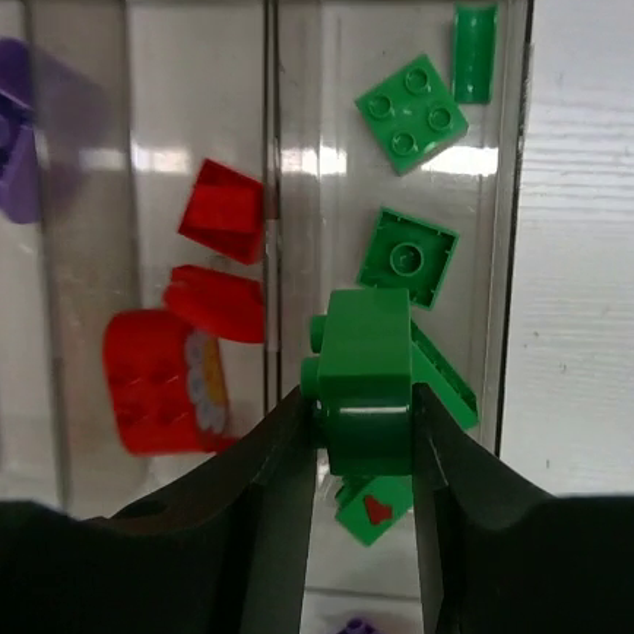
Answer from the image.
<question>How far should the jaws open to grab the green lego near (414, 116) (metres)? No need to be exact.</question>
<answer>0.03</answer>
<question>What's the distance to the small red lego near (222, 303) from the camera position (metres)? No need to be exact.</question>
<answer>0.23</answer>
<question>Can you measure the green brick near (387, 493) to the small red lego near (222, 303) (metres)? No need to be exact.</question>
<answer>0.10</answer>
